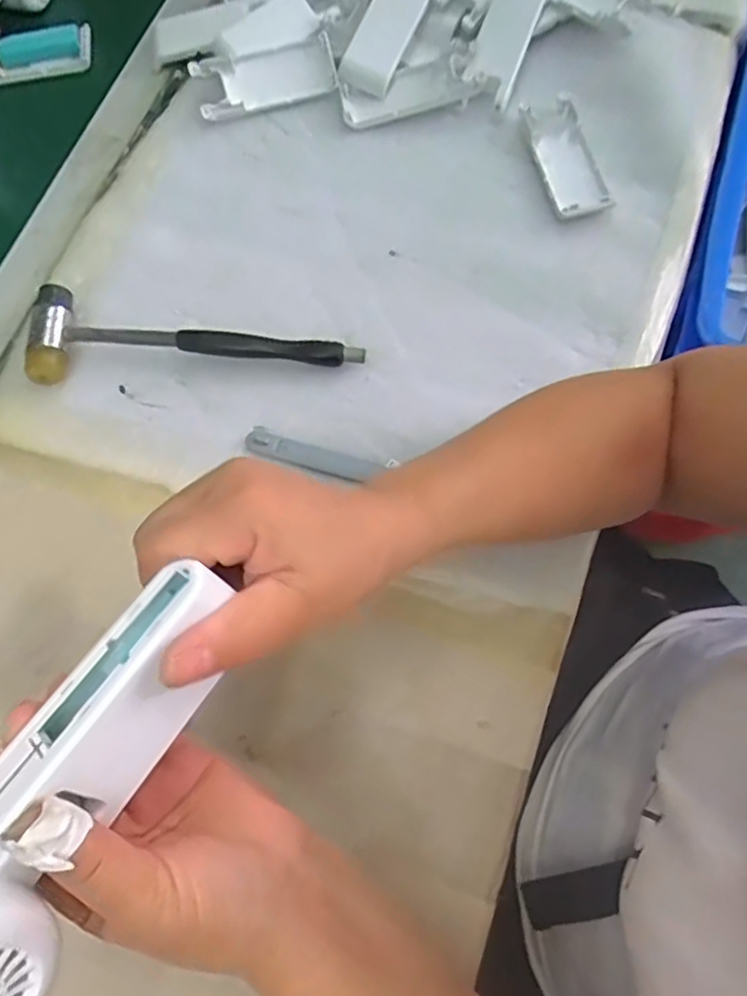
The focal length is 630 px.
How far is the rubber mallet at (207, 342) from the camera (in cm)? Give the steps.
Opposite edges: (36, 297), (362, 363)
Actual size ≈ 21.4 cm
Size in the image = √((362 - 36)² + (363 - 297)²) = 333 px
Distance = focal length × actual size / size in the image = 630 × 21.4 / 333 = 40.5 cm
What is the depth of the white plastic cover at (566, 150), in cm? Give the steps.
Opposite edges: (542, 106), (588, 216)
Actual size ≈ 8.4 cm
Size in the image = √((588 - 542)² + (216 - 106)²) = 119 px
Distance = focal length × actual size / size in the image = 630 × 8.4 / 119 = 44.5 cm
